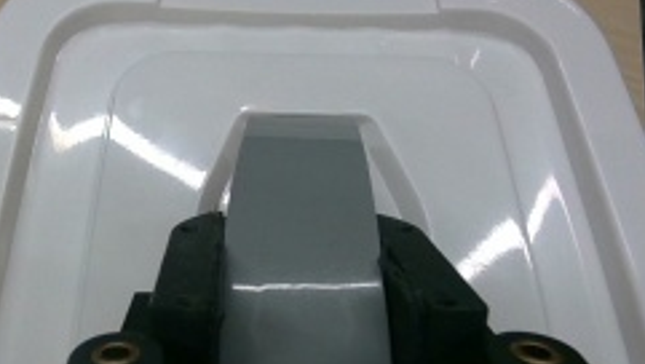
Prompt: Please tell me whether the surface at 579,57 or the surface at 290,298 is farther from the camera.
Response: Of the surface at 579,57 and the surface at 290,298, the one with the larger depth is the surface at 579,57.

Prompt: Camera distance of the surface at 367,78 in centimetres?
Response: Relative to the camera, the surface at 367,78 sits at a depth of 17.2 centimetres.

Prompt: Kindly provide the distance between the surface at 290,298 and the surface at 579,57. (in centimetres)
Response: The Euclidean distance from the surface at 290,298 to the surface at 579,57 measures 13.0 centimetres.

